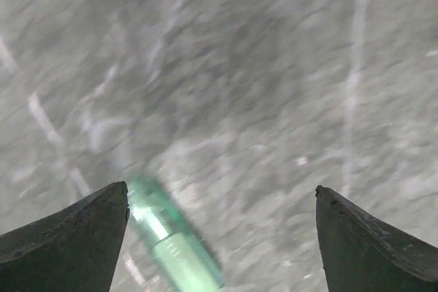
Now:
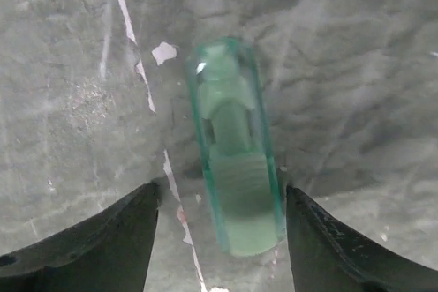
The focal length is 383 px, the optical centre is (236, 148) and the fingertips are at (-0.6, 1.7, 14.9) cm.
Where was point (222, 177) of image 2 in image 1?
[162, 255]
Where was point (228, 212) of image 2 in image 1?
[173, 277]
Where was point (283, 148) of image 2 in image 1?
[195, 227]
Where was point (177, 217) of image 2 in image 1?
out of view
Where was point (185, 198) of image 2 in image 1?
[148, 282]
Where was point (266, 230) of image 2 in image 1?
[206, 278]
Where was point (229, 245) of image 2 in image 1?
out of view
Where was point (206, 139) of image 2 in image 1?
[146, 236]
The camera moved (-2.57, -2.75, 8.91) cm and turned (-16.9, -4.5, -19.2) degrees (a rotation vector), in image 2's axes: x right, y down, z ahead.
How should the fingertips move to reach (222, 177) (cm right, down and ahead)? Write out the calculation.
Same point in image 1: (162, 255)
Lens distortion: small
With the camera's turn undone = (162, 255) rotated by (16.9, 4.5, 19.2) degrees = (183, 117)
Shift in y = 117 - 177 = -60 px
Pixels from centre = 117 - 148 = -31 px
Depth = (focal length * move down - pixels from centre * move ahead) / shift = (383 * (-2.75) - (-31) * 8.91) / (-60) = (-1053.25 - (-276.21)) / (-60) = -777.04 / (-60) = 13.0 cm
Right of the camera = (x - centre x) * depth / focal length = (222 - 236) * 13.0 / 383 = -0.5 cm
Down from the camera = (y - centre y) * depth / focal length = (177 - 148) * 13.0 / 383 = 1.0 cm
From the fingertips = (right, down, depth) - fingertips = (-0.5, 1.0, 13.0) - (-0.6, 1.7, 14.9) = (0.1, -0.7, -1.9) cm
If I closed now, would that point be between the fingertips? no
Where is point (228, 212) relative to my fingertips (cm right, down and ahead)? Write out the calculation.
Same point in image 1: (173, 277)
Lens distortion: small
With the camera's turn undone = (173, 277) rotated by (16.9, 4.5, 19.2) degrees = (187, 140)
Shift in y = 140 - 212 = -72 px
Pixels from centre = 140 - 148 = -8 px
Depth = (focal length * move down - pixels from centre * move ahead) / shift = (383 * (-2.75) - (-8) * 8.91) / (-72) = (-1053.25 - (-71.28)) / (-72) = -981.97 / (-72) = 13.6 cm
Right of the camera = (x - centre x) * depth / focal length = (228 - 236) * 13.6 / 383 = -0.3 cm
Down from the camera = (y - centre y) * depth / focal length = (212 - 148) * 13.6 / 383 = 2.3 cm
From the fingertips = (right, down, depth) - fingertips = (-0.3, 2.3, 13.6) - (-0.6, 1.7, 14.9) = (0.3, 0.6, -1.3) cm
If I closed now, would that point be between the fingertips? yes
